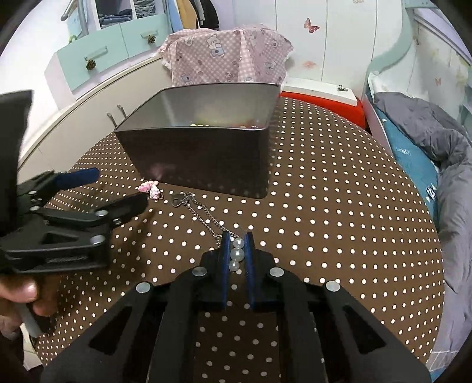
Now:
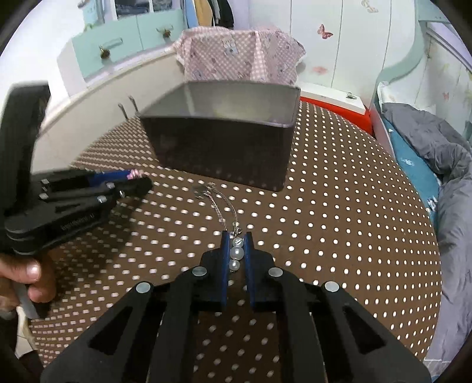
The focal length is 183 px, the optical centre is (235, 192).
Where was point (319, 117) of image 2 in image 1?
[306, 113]
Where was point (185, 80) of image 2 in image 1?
[173, 84]
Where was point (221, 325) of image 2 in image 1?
[208, 339]
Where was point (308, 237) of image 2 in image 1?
[295, 246]
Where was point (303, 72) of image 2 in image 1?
[292, 68]
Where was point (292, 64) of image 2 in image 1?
[280, 60]
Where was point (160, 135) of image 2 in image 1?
[138, 149]
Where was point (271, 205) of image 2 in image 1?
[254, 214]
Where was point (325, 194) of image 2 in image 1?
[313, 196]
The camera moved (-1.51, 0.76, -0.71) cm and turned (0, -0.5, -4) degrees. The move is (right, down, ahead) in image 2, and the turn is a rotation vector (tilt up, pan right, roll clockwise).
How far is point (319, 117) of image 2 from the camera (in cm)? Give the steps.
In image 1: (306, 113)
Lens distortion: too large to triangulate
Estimated depth ≈ 24.4 cm
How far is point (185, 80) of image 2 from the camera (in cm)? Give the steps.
In image 1: (173, 84)
Lens distortion: too large to triangulate
Estimated depth ≈ 91.6 cm
